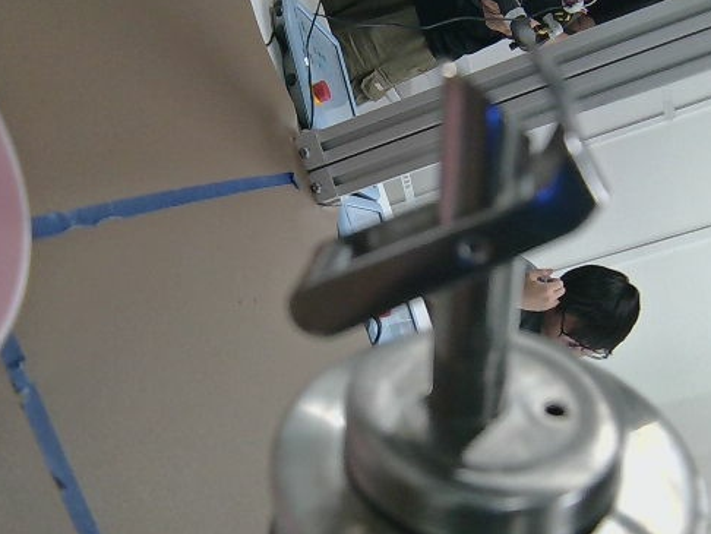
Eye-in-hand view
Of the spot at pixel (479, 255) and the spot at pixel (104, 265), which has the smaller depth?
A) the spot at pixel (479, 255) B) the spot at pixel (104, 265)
A) the spot at pixel (479, 255)
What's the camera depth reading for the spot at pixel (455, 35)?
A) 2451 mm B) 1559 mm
B) 1559 mm
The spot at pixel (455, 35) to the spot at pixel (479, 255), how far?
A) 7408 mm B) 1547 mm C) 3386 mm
B) 1547 mm
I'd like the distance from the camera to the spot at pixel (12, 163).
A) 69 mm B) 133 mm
B) 133 mm
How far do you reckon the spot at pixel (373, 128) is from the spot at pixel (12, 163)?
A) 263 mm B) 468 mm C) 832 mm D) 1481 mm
B) 468 mm
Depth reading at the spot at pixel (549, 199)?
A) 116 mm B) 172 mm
A) 116 mm
